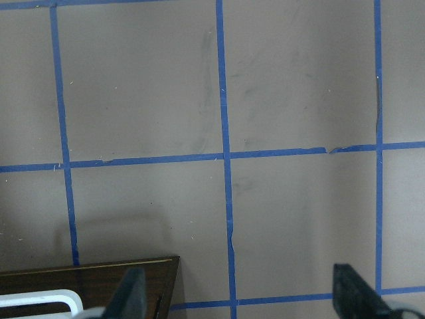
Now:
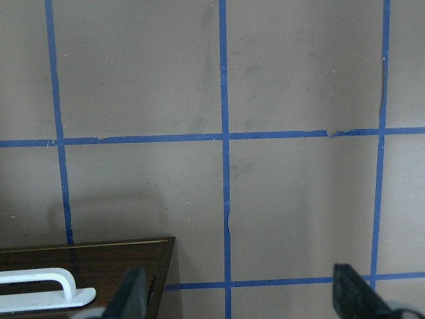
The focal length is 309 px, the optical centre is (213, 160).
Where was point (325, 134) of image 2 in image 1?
[324, 151]
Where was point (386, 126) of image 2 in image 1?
[384, 142]
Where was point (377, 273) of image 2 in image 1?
[382, 287]
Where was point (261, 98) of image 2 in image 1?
[260, 118]
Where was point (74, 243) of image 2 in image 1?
[80, 264]
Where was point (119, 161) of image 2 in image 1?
[124, 183]
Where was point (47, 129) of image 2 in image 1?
[54, 154]
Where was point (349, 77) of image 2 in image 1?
[345, 95]
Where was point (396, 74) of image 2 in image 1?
[390, 91]
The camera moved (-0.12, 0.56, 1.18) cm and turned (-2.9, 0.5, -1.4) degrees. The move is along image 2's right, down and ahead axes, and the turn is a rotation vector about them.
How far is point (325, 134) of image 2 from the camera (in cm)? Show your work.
In image 1: (324, 151)
Lens distortion: small
Corrected for the turn = (324, 151) rotated by (2.9, -0.5, 1.4) degrees = (322, 138)
Disparity in y = 138 − 134 = 4 px, too small to triangulate
Depth ≈ 46.6 cm
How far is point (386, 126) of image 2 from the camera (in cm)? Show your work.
In image 1: (384, 142)
Lens distortion: small
Corrected for the turn = (384, 142) rotated by (2.9, -0.5, 1.4) degrees = (382, 131)
Disparity in y = 131 − 126 = 5 px, too small to triangulate
Depth ≈ 46.7 cm
